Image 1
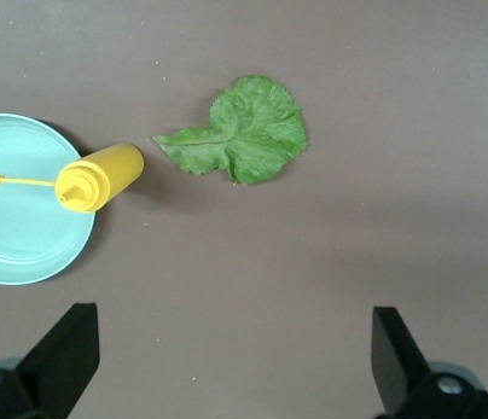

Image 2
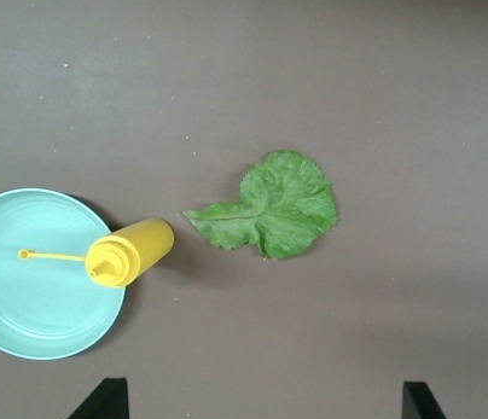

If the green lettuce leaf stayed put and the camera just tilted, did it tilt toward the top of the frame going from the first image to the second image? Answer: yes
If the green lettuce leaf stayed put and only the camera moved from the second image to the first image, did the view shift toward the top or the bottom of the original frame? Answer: the bottom
